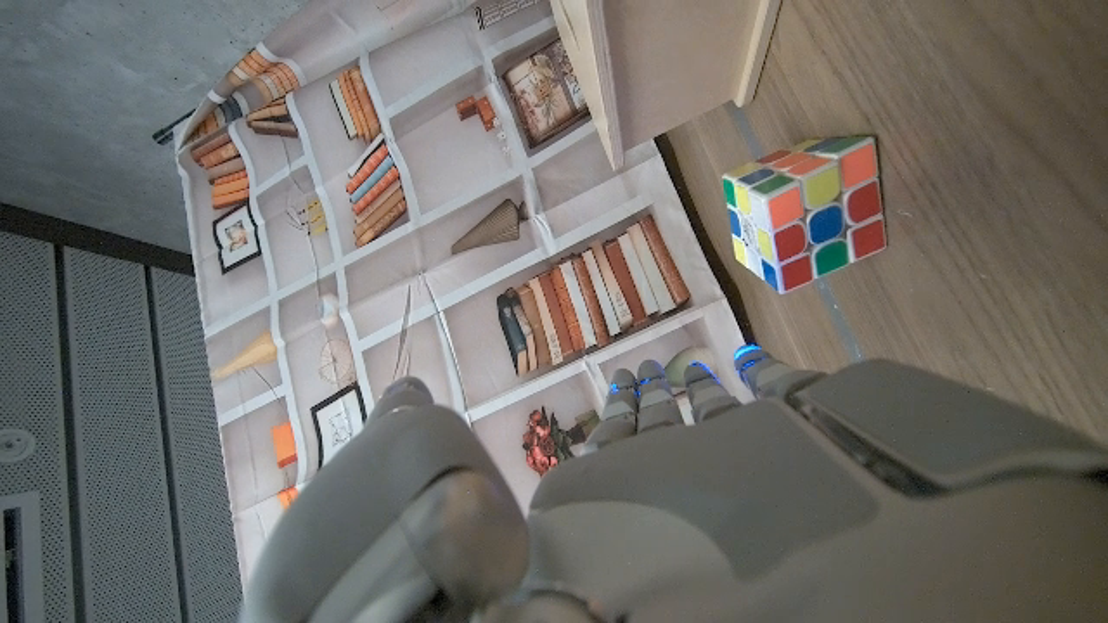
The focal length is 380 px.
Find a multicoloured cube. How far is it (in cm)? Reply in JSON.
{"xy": [805, 213], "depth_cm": 19.8}
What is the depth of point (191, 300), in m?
1.338
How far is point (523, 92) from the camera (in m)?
0.615
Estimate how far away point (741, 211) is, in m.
0.229
